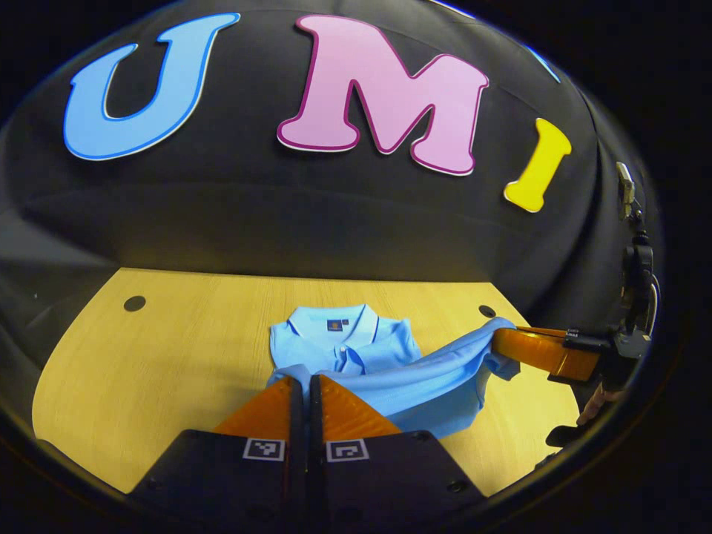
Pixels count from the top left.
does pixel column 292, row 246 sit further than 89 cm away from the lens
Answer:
No
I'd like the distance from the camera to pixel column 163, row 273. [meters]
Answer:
Depth: 0.417 m.
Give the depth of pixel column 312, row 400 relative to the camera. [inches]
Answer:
4.0 in, roughly.
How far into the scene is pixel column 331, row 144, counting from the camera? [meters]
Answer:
It's about 0.298 m away.
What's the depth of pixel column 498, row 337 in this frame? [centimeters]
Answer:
Approximately 19.1 cm.
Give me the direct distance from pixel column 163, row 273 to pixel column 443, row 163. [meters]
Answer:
approx 0.630 m
